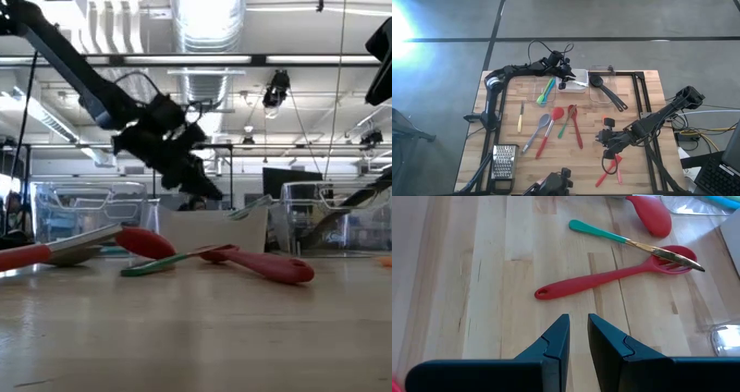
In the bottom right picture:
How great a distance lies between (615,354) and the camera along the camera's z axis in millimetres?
67

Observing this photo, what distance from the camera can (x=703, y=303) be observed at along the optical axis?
28.4 centimetres

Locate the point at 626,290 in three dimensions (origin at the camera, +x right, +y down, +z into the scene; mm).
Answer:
(95, -5, 275)

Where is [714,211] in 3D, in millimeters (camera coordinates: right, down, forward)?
(310, -169, 364)

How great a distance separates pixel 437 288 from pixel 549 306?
15.3cm

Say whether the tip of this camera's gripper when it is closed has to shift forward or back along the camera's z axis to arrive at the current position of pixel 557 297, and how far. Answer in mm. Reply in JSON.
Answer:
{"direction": "forward", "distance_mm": 147}

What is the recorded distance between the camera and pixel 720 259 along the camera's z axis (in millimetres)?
322

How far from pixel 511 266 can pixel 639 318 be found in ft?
0.673

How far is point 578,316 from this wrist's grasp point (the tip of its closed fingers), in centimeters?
14.2

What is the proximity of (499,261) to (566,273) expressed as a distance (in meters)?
0.101

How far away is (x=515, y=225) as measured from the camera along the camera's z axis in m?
0.291

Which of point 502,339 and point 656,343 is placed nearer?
point 502,339

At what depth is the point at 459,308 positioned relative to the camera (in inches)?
9.19

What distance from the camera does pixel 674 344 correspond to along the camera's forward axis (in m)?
0.254

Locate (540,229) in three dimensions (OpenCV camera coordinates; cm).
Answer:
(-4.0, -10.4, 29.4)

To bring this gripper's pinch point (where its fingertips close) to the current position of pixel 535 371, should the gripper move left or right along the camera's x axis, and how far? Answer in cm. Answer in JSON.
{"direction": "left", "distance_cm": 1.6}

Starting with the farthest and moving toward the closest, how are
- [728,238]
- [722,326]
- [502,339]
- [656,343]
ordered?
1. [728,238]
2. [722,326]
3. [656,343]
4. [502,339]

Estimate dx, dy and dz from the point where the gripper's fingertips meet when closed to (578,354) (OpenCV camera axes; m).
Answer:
(0.007, 0.062, 0.123)

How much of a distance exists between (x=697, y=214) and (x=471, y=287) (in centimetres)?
43.9

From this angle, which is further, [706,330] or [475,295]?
[706,330]

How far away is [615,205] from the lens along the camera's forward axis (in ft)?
1.104

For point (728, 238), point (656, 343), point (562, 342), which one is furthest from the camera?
point (728, 238)

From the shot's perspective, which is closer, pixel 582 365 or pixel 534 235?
pixel 582 365

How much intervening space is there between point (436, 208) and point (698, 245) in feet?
1.514

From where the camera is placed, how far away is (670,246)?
0.993ft

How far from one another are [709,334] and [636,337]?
0.394 feet

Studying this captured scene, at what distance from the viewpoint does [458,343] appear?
0.716 feet
